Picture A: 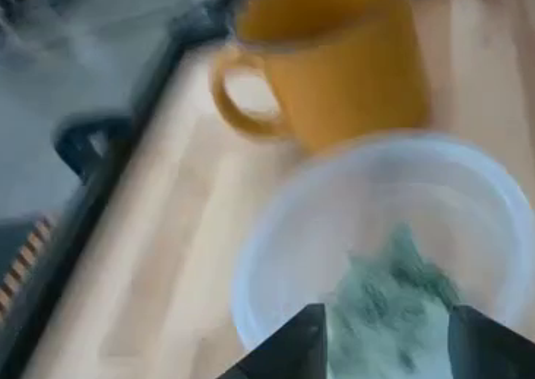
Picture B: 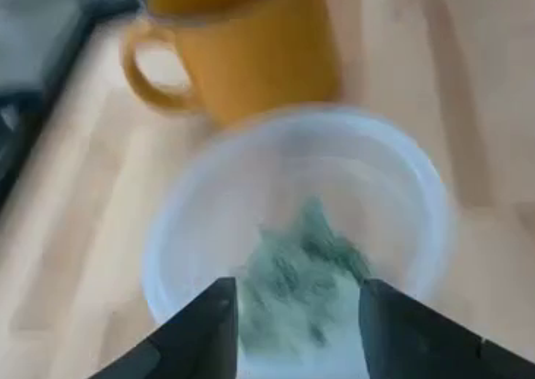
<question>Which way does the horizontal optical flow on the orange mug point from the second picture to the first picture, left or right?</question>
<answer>Right.</answer>
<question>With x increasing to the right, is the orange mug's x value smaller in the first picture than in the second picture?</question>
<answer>No.</answer>
